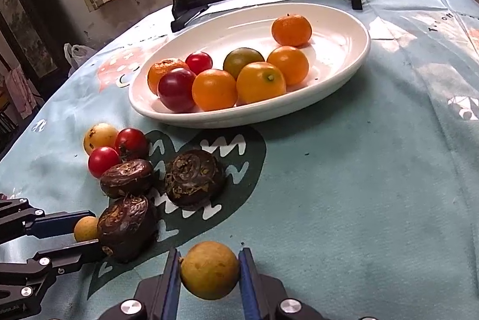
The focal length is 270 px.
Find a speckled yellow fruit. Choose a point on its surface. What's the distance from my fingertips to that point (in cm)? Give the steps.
Where the fingertips would meet: pixel (214, 262), depth: about 12.9 cm
Speckled yellow fruit: pixel (209, 269), depth: about 10.4 cm
Ahead = object depth - fingertip depth = 10.4 - 12.9 = -2.5 cm
Right of the fingertips: about -0.2 cm
Down from the fingertips: about -0.4 cm
Straight-line distance = sqrt(ahead^2 + right^2 + down^2) = sqrt((-2.5)^2 + (-0.2)^2 + (-0.4)^2) = 2.5 cm
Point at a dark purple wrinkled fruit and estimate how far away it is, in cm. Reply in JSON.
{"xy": [130, 178], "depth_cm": 18.4}
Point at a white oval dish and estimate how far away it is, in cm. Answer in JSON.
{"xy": [338, 49], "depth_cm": 22.1}
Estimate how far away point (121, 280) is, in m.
0.162
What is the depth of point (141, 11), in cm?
112.0
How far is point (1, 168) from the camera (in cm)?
38.9
